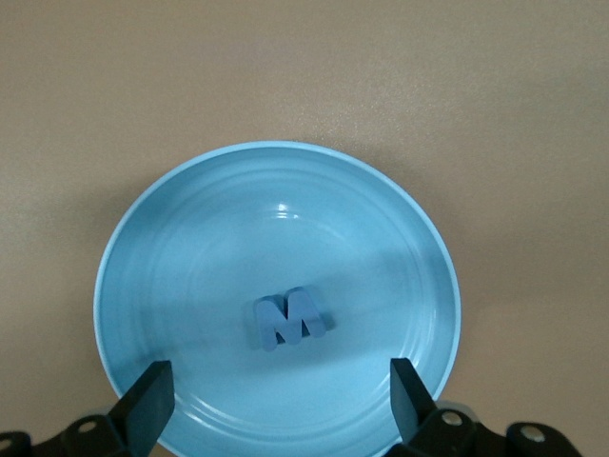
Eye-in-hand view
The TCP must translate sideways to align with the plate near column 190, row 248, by 0.05 metres left.
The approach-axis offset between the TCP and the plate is 0.05 metres.
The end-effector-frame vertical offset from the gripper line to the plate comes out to 0.04 metres up.
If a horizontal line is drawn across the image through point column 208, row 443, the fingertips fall above it.
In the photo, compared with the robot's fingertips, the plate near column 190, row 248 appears higher.
